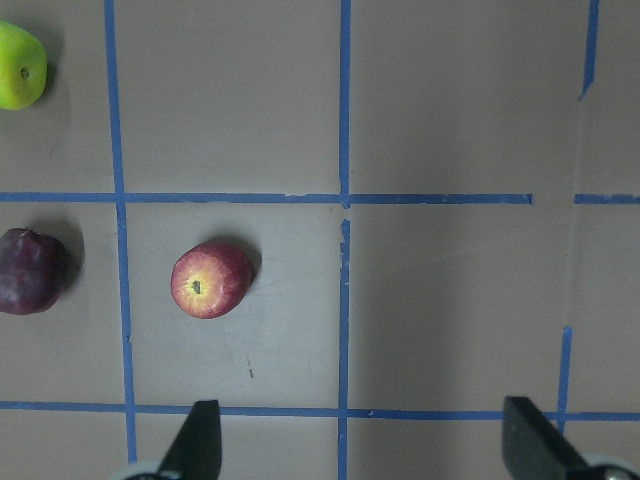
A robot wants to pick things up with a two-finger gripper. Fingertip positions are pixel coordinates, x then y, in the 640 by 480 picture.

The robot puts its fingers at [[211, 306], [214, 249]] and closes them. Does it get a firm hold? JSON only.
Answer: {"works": false, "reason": "too_narrow"}

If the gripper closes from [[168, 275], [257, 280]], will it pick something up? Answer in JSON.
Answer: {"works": true}

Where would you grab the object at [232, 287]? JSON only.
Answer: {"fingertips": [[184, 242], [242, 312]]}

